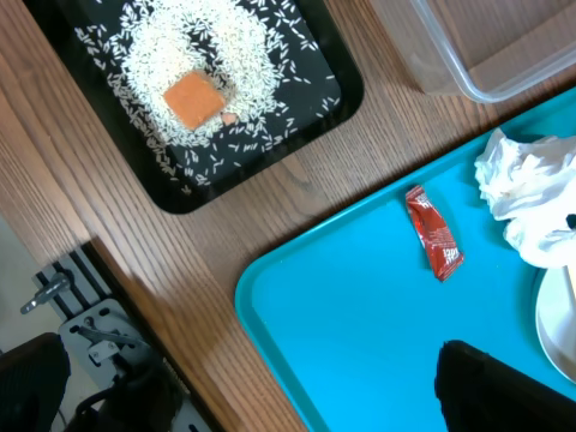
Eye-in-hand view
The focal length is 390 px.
Query: Horizontally, is the gripper to the left or right of the black tray near (85, 17) in the frame?
[1] right [2] left
Result: 1
Query: Which is farther from the fingertips of the gripper in this image, the red candy wrapper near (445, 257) or the orange cube near (195, 100)?
[1] the red candy wrapper [2] the orange cube
Result: 1
Query: Which way across the photo must the orange cube near (195, 100) be dragged so that it reaches the teal tray near (349, 312)? Select right or left.
[1] left [2] right
Result: 2
